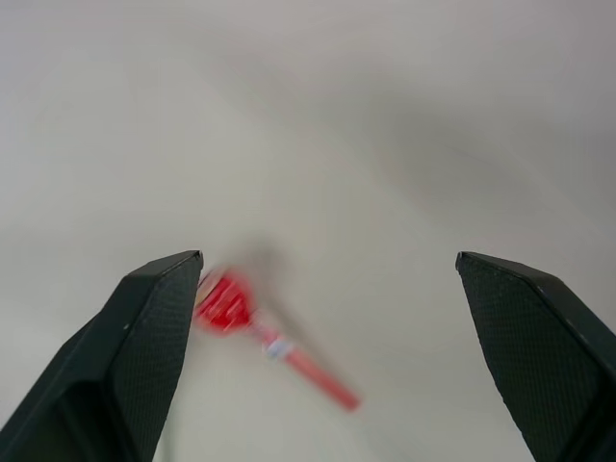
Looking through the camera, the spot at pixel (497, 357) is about 3.3 in away.
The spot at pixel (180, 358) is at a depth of 3.3 in.
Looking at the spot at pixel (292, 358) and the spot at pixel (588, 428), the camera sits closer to the spot at pixel (588, 428).
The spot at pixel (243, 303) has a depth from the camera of 6.3 in.
